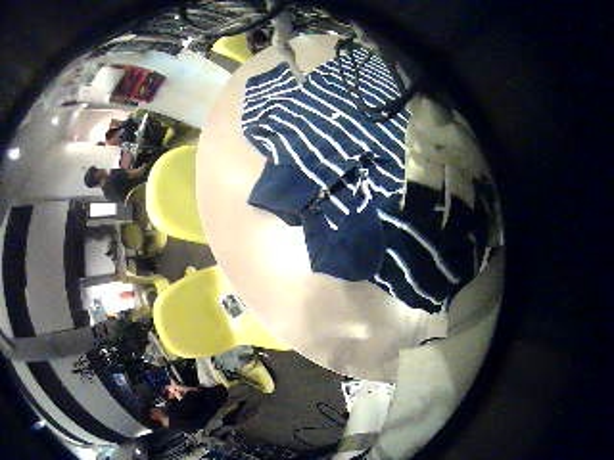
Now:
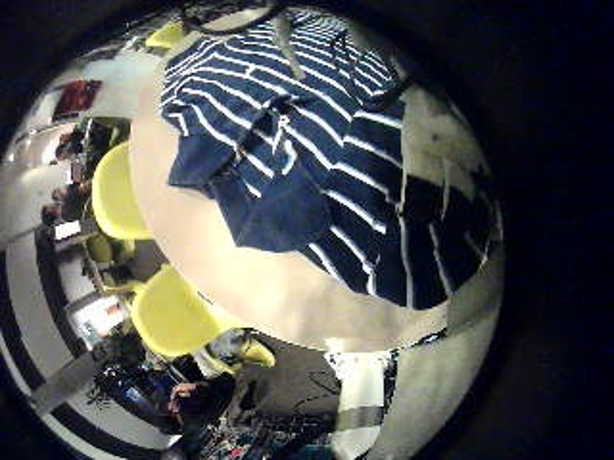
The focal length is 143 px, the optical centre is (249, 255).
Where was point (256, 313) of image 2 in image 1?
[299, 333]
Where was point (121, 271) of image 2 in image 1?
[147, 262]
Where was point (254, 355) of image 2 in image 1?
[254, 376]
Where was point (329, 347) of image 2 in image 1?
[355, 374]
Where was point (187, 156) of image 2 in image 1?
[276, 184]
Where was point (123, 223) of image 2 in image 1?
[175, 220]
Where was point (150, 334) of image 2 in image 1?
[165, 329]
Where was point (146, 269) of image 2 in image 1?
[172, 267]
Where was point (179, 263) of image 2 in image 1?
[232, 272]
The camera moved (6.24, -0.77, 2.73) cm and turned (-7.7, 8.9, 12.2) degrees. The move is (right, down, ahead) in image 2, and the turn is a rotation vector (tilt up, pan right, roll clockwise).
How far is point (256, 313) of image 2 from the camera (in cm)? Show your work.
In image 1: (299, 333)
Lens distortion: too large to triangulate
Depth ≈ 21.9 cm
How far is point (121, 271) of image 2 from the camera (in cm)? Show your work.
In image 1: (147, 262)
Lens distortion: too large to triangulate
Depth ≈ 241.5 cm
